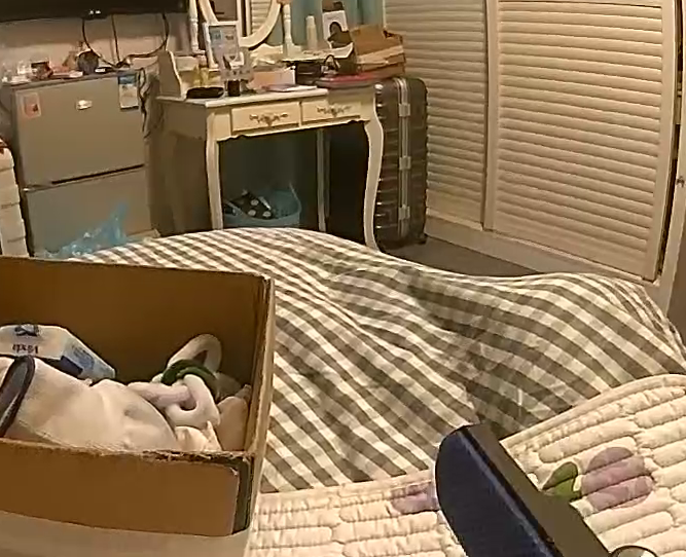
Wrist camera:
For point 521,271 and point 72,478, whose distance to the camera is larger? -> My answer is point 521,271.
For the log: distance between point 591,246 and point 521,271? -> They're about 0.31 meters apart.
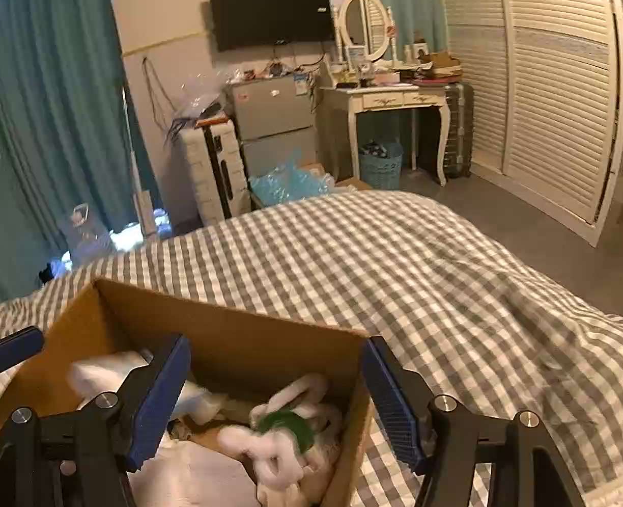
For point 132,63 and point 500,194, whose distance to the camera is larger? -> My answer is point 500,194.
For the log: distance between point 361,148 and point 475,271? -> They're about 1.70 meters apart.
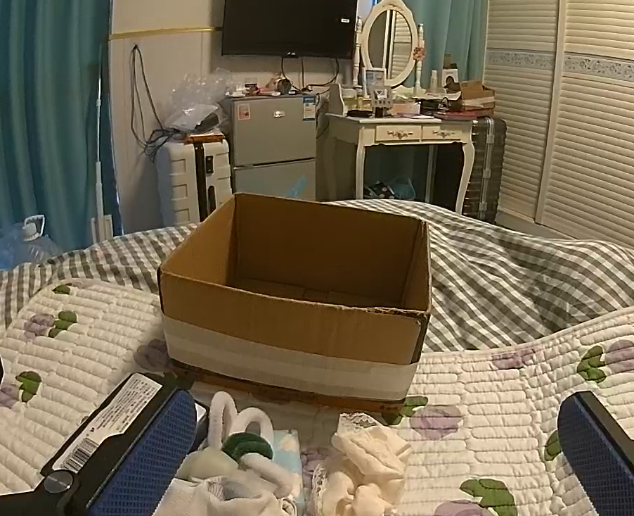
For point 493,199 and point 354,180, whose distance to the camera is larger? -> My answer is point 493,199.
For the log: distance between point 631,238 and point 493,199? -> They're about 0.91 meters apart.
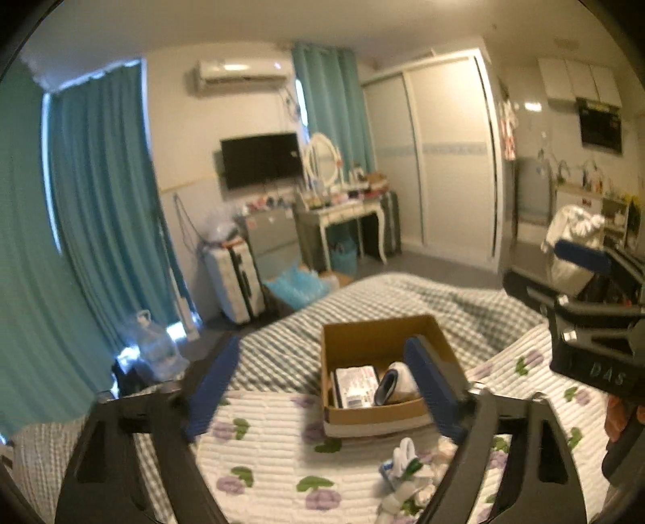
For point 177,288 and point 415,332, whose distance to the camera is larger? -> My answer is point 177,288.
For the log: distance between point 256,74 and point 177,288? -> They're about 1.92 meters apart.
